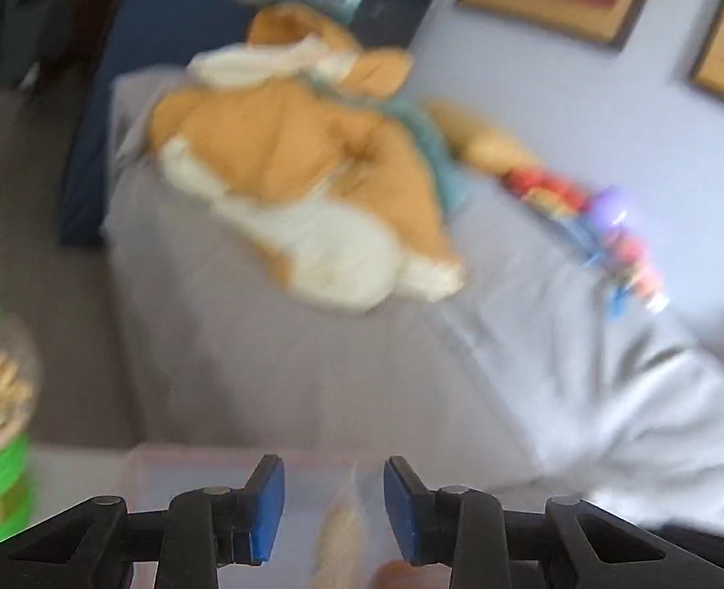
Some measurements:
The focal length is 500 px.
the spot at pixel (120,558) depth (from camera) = 7 centimetres.
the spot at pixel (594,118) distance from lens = 114 centimetres.
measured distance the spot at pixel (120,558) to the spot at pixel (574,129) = 136 centimetres.
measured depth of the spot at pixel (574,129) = 119 centimetres.
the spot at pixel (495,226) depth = 107 centimetres.
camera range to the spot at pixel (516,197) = 109 centimetres.
